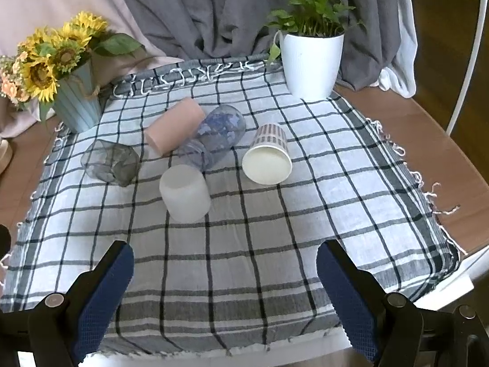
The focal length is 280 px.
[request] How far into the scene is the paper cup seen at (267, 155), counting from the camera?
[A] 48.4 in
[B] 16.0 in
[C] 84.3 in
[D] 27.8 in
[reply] B
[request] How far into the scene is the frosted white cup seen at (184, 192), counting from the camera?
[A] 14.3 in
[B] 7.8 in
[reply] A
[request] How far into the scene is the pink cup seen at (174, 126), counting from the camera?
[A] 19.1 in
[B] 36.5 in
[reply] A
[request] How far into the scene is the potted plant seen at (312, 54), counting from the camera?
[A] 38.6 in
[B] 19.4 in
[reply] B
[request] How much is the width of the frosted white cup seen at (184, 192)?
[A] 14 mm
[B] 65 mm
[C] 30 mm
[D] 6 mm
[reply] B
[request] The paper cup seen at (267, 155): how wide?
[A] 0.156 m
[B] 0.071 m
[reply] B
